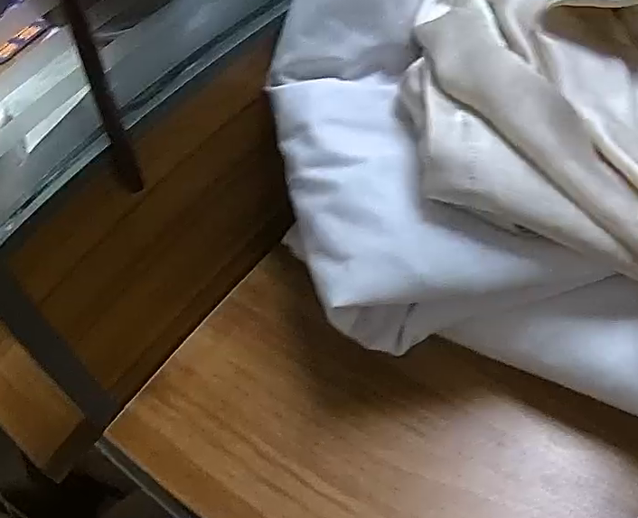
Taking depth into account, the spot at (520, 254) and the spot at (421, 295) are 4.6 cm apart.
Straight-line distance, the spot at (76, 290) to the spot at (1, 245): 5.2 cm.
Between the spot at (76, 290) and the spot at (36, 116), the one closer to the camera is the spot at (36, 116).
In the comparison between the spot at (421, 295) and the spot at (1, 245), the closer to the camera is the spot at (1, 245).
The spot at (125, 116) has a depth from the camera of 27.8 cm.
